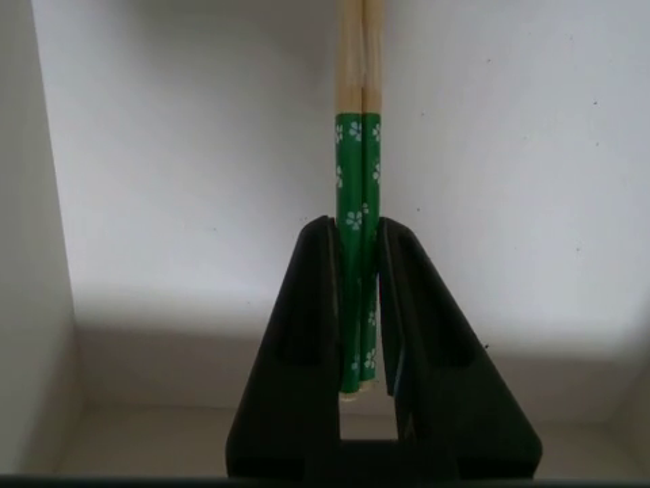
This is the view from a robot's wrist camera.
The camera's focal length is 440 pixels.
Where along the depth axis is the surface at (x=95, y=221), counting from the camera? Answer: About 19.4 cm
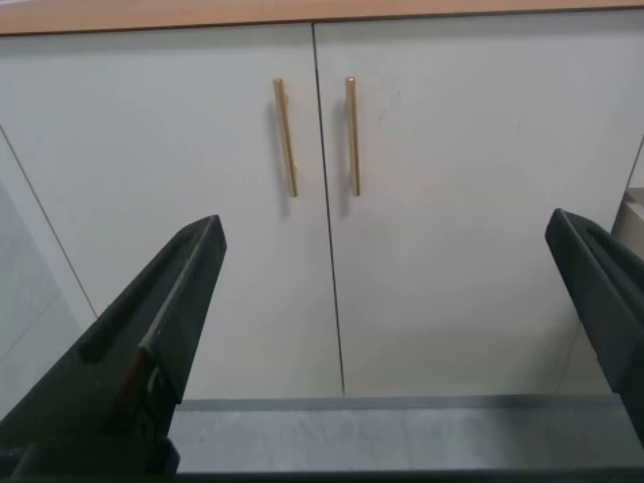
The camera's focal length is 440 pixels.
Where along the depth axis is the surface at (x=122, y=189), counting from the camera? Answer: About 60.5 cm
